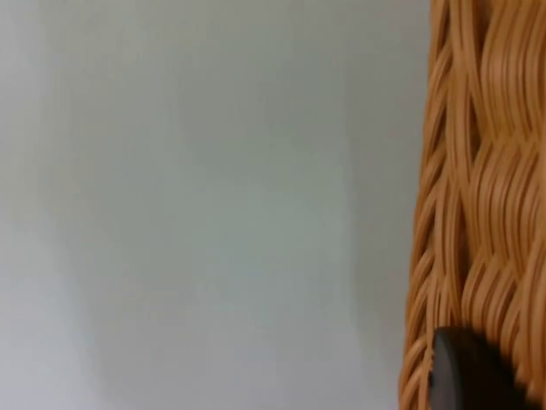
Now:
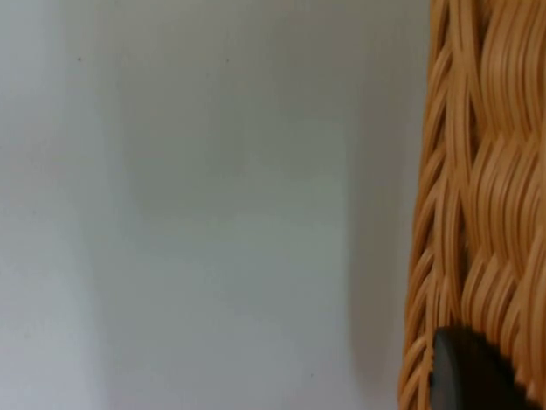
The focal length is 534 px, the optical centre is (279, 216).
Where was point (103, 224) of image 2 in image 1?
[50, 319]
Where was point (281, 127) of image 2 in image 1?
[204, 213]
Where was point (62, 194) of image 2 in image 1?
[12, 299]
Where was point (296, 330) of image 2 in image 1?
[243, 386]
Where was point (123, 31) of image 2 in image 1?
[49, 161]
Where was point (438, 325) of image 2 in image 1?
moved
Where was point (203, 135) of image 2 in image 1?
[131, 232]
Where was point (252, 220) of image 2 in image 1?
[187, 296]
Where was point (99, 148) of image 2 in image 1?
[39, 257]
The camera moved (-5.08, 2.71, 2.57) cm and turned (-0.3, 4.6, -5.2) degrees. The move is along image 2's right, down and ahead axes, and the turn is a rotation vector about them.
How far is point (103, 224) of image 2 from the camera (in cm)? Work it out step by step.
Same point in image 1: (50, 319)
Lens distortion: small
With the camera's turn undone = (50, 319) rotated by (0.3, -4.6, 5.2) degrees = (-11, 296)
Parallax in x = -11 − 103 = -114 px
Pixels from centre = -11 − 279 = -290 px
Depth = (focal length × move right − pixels from centre × move ahead) ÷ parallax = (534 × (-5.08) − (-290) × 2.57) ÷ (-114) = (-2712.72 − (-745.3)) ÷ (-114) = -1967.42 ÷ (-114) = 17.3 cm
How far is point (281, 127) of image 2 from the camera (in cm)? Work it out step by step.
Same point in image 1: (204, 213)
Lens distortion: small
With the camera's turn undone = (204, 213) rotated by (0.3, -4.6, 5.2) degrees = (160, 201)
Parallax in x = 160 − 281 = -121 px
Pixels from centre = 160 − 279 = -119 px
Depth = (focal length × move right − pixels from centre × move ahead) ÷ parallax = (534 × (-5.08) − (-119) × 2.57) ÷ (-121) = (-2712.72 − (-305.83)) ÷ (-121) = -2406.89 ÷ (-121) = 19.9 cm
